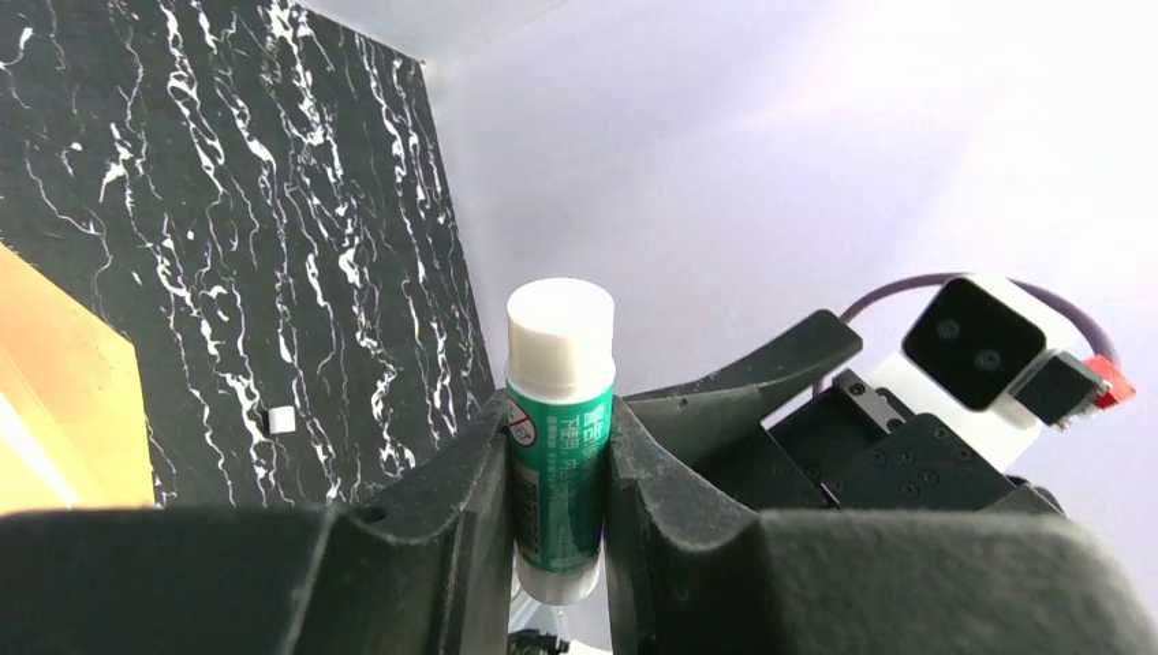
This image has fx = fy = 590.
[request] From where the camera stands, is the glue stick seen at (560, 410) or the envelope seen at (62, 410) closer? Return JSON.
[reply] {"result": "glue stick"}
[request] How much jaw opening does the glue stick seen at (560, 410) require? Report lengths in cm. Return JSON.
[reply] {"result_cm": 1.8}
